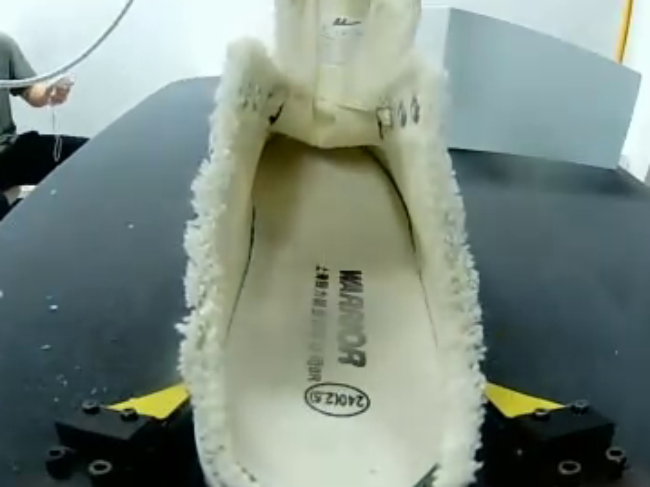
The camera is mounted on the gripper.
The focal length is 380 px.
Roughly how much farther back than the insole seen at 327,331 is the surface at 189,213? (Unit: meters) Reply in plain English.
Around 0.111m deeper.
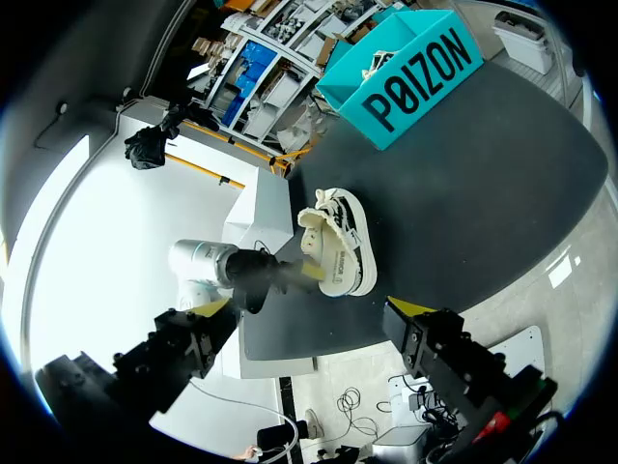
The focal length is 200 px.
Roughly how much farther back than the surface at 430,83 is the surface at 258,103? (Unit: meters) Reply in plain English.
Around 1.712m deeper.
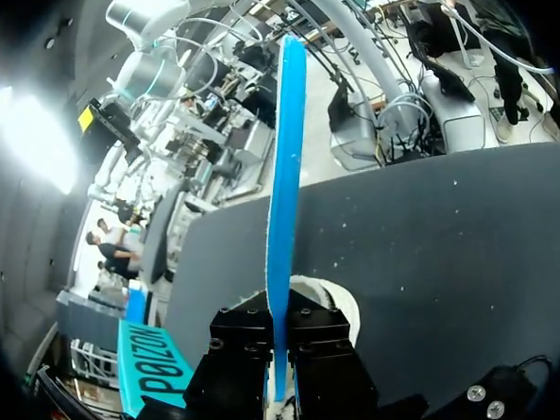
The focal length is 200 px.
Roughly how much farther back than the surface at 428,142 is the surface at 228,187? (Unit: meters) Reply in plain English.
Around 1.536m deeper.
